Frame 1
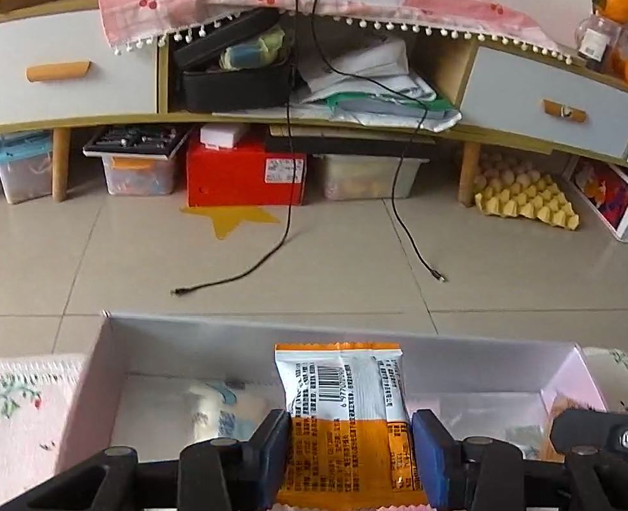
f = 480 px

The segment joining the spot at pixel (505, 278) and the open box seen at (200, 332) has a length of 79cm.
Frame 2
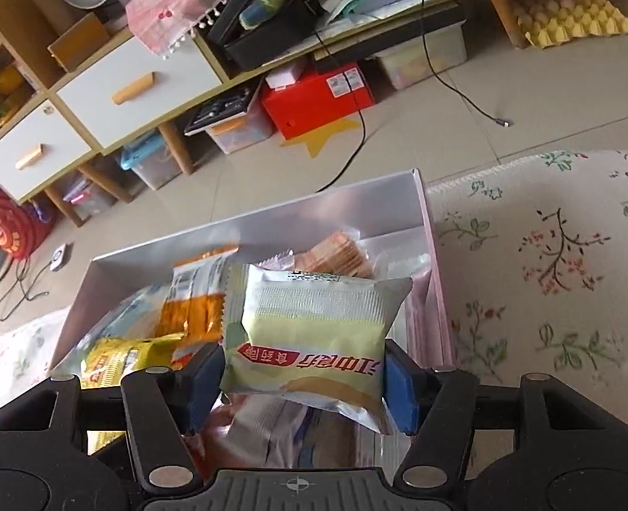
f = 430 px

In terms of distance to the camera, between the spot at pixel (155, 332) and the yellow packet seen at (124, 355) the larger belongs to the spot at pixel (155, 332).
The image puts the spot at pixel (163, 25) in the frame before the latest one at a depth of 69cm.
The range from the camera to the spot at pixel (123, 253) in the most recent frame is 29cm.
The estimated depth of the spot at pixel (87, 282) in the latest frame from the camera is 30cm.
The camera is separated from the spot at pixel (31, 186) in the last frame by 105cm.
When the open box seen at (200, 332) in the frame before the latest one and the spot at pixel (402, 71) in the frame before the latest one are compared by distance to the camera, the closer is the open box seen at (200, 332) in the frame before the latest one.
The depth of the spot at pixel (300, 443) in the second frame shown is 17cm.
